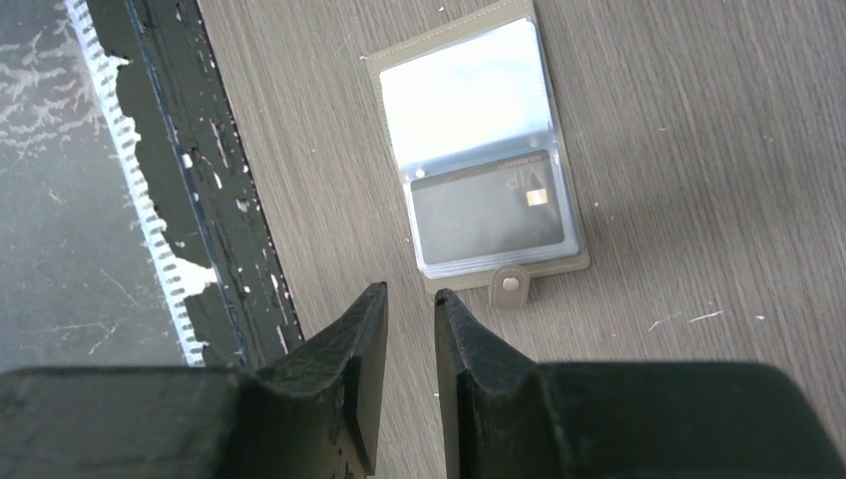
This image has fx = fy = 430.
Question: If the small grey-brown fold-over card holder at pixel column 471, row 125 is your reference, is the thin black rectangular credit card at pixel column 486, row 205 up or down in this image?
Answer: down

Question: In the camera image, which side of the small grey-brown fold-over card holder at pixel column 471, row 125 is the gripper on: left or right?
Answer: left

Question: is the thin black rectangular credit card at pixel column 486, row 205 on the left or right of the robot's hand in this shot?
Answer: right

